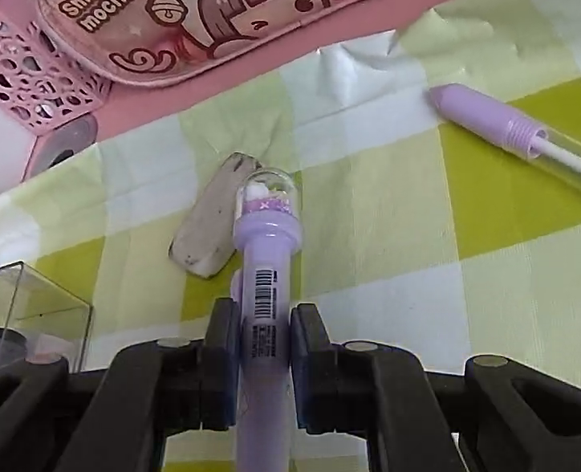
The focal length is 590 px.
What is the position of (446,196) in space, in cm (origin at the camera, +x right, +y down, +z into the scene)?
(5.1, -1.2, 18.9)

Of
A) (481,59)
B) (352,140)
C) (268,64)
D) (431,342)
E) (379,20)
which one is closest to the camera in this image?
(431,342)

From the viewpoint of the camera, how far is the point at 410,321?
17.7 cm

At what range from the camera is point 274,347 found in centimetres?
14.0

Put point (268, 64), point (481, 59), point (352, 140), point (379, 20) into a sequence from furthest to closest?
point (268, 64) > point (379, 20) > point (352, 140) > point (481, 59)

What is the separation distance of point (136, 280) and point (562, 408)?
0.20 metres

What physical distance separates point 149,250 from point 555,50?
18.0 cm

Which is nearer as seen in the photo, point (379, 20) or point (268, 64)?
point (379, 20)

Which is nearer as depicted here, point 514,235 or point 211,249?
point 514,235

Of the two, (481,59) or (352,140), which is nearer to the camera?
(481,59)

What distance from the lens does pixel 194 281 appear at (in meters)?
0.23

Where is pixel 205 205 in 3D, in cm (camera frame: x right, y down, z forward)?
(-3.3, -1.2, 23.2)

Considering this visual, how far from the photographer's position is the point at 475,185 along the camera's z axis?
0.607 ft

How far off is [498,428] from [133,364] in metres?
0.06

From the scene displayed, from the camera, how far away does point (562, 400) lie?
7.8 centimetres

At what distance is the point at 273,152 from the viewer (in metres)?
0.24

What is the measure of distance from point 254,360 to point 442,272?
0.07 meters

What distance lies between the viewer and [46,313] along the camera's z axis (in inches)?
9.18

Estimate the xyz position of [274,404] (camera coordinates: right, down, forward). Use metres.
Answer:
(-0.003, 0.039, 0.134)

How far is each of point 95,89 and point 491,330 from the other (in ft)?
0.88

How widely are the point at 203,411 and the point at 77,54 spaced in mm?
239

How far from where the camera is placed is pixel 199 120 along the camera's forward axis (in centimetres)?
25.4

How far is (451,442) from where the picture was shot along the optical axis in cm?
7.0
